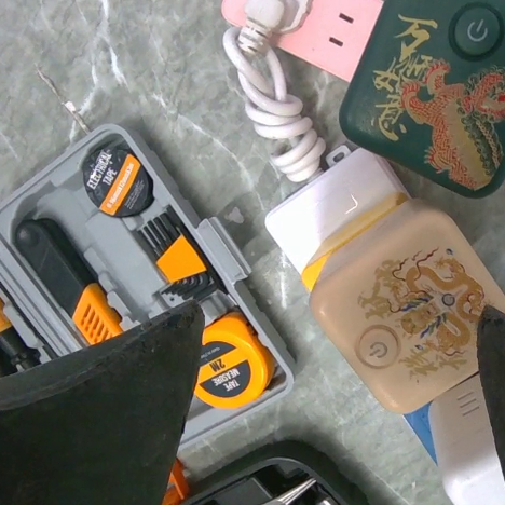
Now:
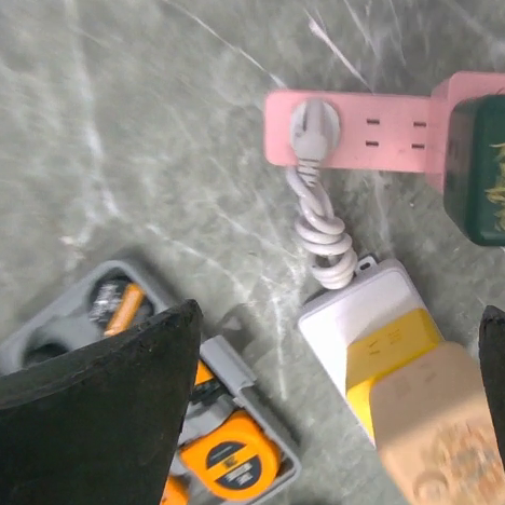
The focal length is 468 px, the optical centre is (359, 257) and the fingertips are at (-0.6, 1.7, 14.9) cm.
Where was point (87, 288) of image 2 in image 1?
[84, 155]
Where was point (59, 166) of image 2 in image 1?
[67, 21]
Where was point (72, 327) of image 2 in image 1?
[69, 200]
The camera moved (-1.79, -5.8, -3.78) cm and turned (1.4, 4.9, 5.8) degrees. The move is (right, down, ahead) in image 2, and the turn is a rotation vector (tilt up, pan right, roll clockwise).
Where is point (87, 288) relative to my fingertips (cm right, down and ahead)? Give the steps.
Same point in image 1: (84, 155)
Lens distortion: small
With the camera's turn undone = (84, 155) rotated by (-1.4, -4.9, -5.8) degrees = (20, 193)
Parallax in y = 193 − 288 = -95 px
Pixels from centre = 193 − 257 = -64 px
Depth = (focal length × move down − pixels from centre × move ahead) ÷ parallax = (468 × (-5.8) − (-64) × (-3.78)) ÷ (-95) = (-2714.4 − 241.92) ÷ (-95) = -2956.32 ÷ (-95) = 31.1 cm
Right of the camera = (x − centre x) × depth ÷ focal length = (87 − 359) × 31.1 ÷ 468 = -18.1 cm
Down from the camera = (y − centre y) × depth ÷ focal length = (288 − 257) × 31.1 ÷ 468 = 2.1 cm
Offset = (right, down, depth) − fingertips = (-18.1, 2.1, 31.1) − (-0.6, 1.7, 14.9) = (-17.5, 0.4, 16.2) cm
Between the fingers? no
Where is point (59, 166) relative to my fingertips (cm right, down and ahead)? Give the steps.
Same point in image 1: (67, 21)
Lens distortion: small
With the camera's turn undone = (67, 21) rotated by (-1.4, -4.9, -5.8) degrees = (-12, 55)
Parallax in y = 55 − 166 = -111 px
Pixels from centre = 55 − 257 = -202 px
Depth = (focal length × move down − pixels from centre × move ahead) ÷ parallax = (468 × (-5.8) − (-202) × (-3.78)) ÷ (-111) = (-2714.4 − 763.56) ÷ (-111) = -3477.96 ÷ (-111) = 31.3 cm
Right of the camera ≈ -20.3 cm
Down from the camera ≈ -6.2 cm
Offset = (right, down, depth) − fingertips = (-20.3, -6.2, 31.3) − (-0.6, 1.7, 14.9) = (-19.7, -7.9, 16.4) cm
Between the fingers? no
